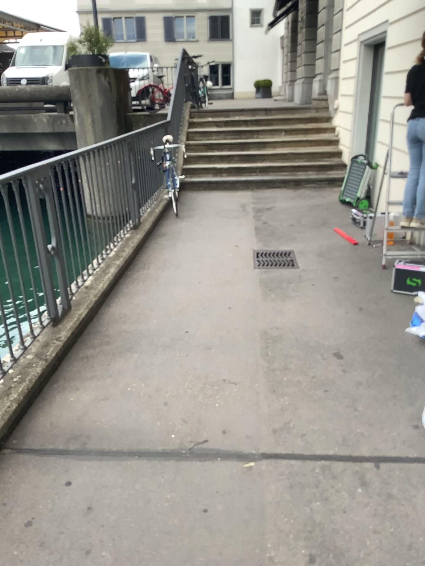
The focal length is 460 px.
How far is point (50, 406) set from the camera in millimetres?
2434

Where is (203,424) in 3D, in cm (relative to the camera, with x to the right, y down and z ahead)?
(-4, 73, 229)

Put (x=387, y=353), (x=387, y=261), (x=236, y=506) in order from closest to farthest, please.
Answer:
(x=236, y=506) → (x=387, y=353) → (x=387, y=261)

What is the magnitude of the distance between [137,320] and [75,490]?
1.58 m

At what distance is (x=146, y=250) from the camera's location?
4957 mm

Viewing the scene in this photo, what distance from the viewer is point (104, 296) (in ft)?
12.6

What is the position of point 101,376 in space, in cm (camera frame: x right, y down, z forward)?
(-64, 58, 272)

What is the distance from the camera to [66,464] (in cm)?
206

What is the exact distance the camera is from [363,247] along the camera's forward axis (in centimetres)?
485

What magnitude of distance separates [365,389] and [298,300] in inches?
47.6

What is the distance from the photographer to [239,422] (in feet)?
7.56

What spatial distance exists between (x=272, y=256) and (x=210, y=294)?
1.07 meters

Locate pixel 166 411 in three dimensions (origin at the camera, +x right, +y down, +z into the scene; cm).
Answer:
(-23, 69, 240)

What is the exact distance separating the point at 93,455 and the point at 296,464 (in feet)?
2.99

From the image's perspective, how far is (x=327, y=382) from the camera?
8.54 ft

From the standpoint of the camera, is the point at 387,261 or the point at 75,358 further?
the point at 387,261

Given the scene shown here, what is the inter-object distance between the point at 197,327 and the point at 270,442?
125 cm

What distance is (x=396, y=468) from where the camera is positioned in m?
1.98

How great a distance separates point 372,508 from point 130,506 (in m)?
0.94

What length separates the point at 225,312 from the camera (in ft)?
11.5

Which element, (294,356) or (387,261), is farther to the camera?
(387,261)

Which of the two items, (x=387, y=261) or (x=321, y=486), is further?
(x=387, y=261)

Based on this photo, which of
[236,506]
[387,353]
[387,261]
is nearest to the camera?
[236,506]
